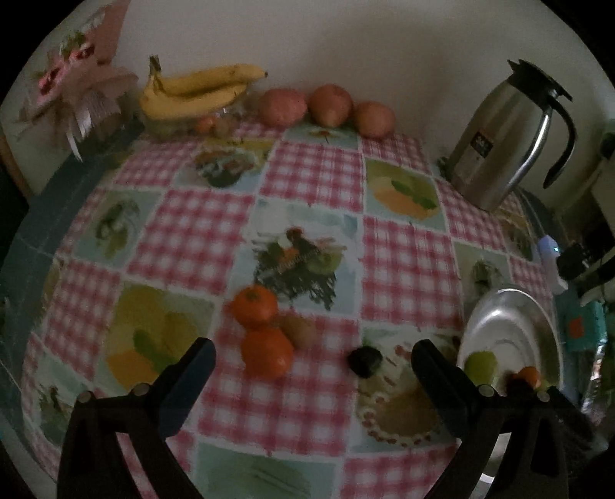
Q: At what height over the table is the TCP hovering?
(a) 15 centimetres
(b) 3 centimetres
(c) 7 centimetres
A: (c)
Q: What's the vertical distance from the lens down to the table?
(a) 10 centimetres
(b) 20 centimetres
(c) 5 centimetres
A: (b)
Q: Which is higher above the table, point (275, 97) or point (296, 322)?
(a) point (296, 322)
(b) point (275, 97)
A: (b)
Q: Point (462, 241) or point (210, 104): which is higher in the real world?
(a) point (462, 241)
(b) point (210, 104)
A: (b)
